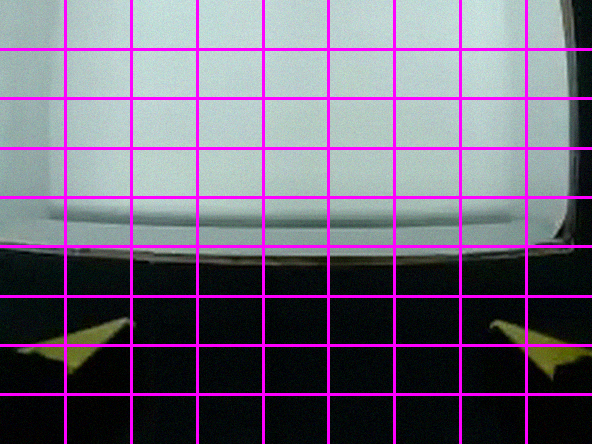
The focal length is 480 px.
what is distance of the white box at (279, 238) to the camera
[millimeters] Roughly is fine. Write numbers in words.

two hundred seventy-eight millimetres

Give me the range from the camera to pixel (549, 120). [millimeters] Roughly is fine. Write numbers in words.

two hundred sixty-seven millimetres

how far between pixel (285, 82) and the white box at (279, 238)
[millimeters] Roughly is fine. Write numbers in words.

one hundred twenty-seven millimetres

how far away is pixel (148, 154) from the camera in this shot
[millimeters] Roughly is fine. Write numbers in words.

three hundred fifty millimetres

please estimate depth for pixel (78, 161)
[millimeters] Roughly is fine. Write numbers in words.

three hundred fifty-two millimetres

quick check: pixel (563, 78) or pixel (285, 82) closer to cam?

pixel (563, 78)

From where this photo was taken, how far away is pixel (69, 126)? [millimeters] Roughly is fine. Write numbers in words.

three hundred forty-nine millimetres

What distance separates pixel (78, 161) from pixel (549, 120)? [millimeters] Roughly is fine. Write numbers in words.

three hundred forty-six millimetres

